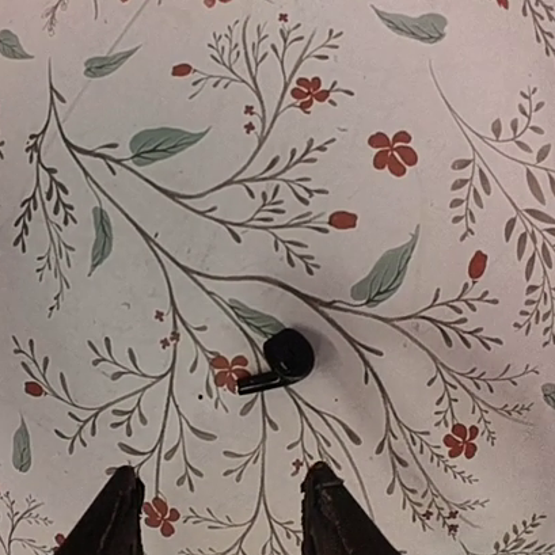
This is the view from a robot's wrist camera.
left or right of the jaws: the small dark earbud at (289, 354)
Right.

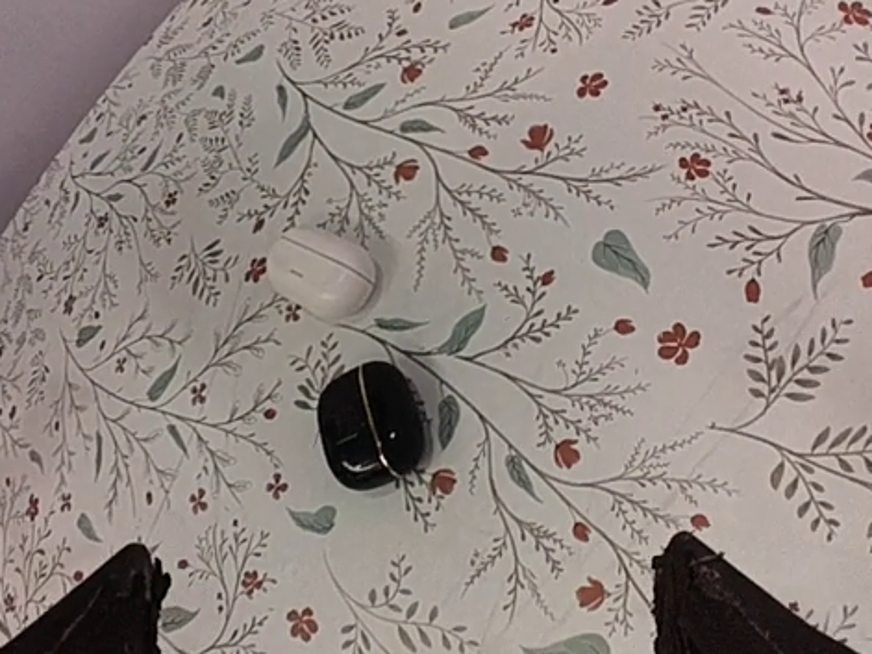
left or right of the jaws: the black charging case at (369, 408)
Left.

